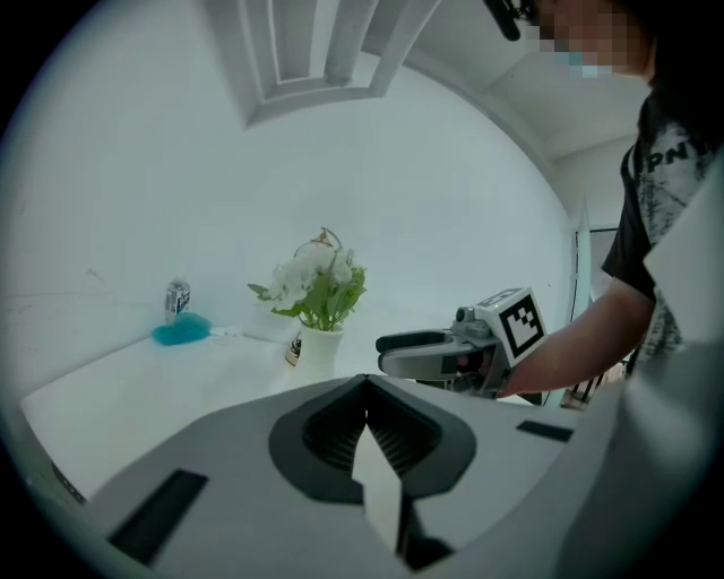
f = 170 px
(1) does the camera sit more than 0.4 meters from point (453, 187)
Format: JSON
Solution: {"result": true}
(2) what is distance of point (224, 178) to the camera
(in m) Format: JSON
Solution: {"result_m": 0.466}
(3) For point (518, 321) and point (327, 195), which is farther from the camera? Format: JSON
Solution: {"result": "point (327, 195)"}
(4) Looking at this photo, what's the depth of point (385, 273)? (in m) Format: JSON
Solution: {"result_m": 0.642}
